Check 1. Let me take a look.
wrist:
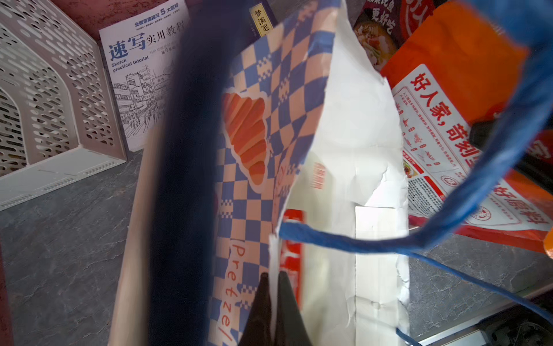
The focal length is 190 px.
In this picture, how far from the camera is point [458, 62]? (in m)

Approx. 0.138 metres

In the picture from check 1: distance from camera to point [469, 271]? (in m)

Approx. 0.337 metres

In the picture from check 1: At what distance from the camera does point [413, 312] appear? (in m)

Approx. 0.328 metres

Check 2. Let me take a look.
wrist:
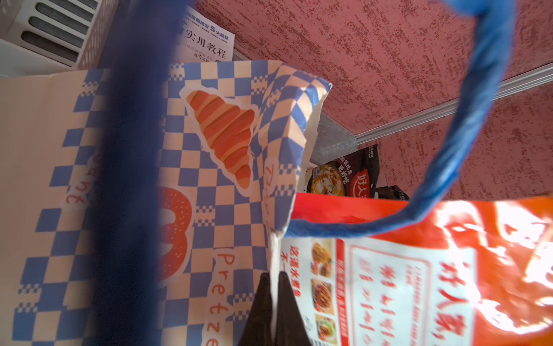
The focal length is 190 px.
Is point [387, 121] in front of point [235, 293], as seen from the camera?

No

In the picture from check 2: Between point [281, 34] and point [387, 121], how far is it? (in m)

Approx. 0.576 metres

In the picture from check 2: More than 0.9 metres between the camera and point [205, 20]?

No

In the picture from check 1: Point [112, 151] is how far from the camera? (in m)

Approx. 0.346 metres

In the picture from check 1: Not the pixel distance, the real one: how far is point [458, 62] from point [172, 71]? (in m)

Approx. 0.434 metres

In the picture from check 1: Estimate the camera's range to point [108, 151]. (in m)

Approx. 0.338 metres

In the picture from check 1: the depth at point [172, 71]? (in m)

Approx. 0.388 metres

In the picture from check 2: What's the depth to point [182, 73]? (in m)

Approx. 0.161 metres

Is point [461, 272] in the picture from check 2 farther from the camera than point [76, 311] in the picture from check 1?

No

